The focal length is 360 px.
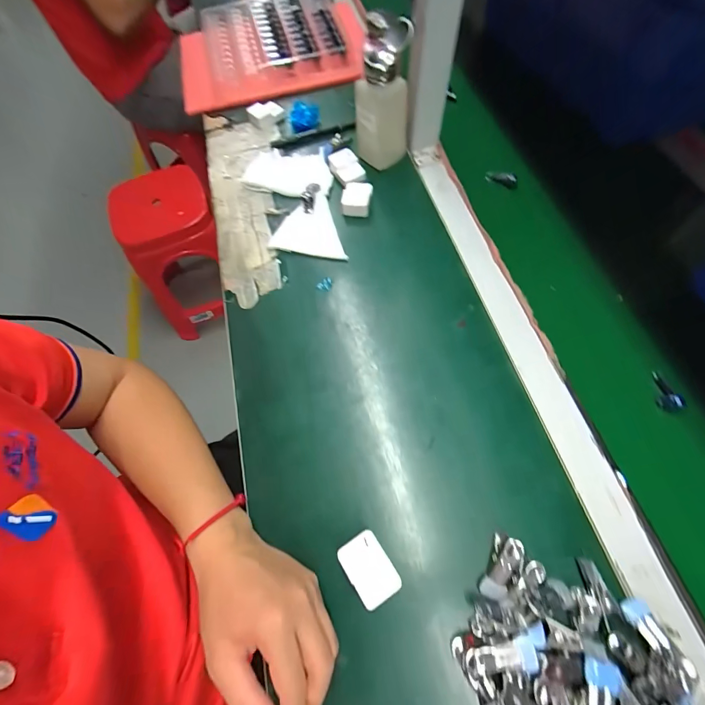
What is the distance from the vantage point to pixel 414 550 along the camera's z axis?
0.316 metres

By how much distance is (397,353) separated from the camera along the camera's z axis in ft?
1.319

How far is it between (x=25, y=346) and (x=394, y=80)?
0.469 metres

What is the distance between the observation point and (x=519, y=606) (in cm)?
28.3

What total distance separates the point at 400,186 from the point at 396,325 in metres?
0.212

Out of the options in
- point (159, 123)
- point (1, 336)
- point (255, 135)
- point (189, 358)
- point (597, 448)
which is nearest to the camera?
point (1, 336)

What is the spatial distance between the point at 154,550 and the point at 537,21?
2.896ft

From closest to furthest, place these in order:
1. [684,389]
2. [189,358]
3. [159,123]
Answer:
[684,389], [159,123], [189,358]

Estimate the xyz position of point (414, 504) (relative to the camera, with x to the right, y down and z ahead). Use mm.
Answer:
(58, 142, 334)

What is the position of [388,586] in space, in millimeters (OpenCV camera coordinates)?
(30, 194, 295)

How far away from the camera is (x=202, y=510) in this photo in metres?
0.298

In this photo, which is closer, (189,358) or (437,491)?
(437,491)

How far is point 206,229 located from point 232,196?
0.495 meters

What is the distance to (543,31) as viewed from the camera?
0.575 m

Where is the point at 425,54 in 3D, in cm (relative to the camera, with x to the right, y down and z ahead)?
(8.2, -33.5, 40.2)

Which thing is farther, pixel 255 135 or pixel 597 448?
pixel 255 135

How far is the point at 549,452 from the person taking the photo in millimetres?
338

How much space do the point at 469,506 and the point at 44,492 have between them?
0.321 metres

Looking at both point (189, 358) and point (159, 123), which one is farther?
point (189, 358)

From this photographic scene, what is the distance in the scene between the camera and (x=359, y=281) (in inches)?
17.52

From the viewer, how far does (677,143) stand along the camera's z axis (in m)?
0.514

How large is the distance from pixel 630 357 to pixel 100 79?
53.01 inches

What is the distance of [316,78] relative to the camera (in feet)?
1.956
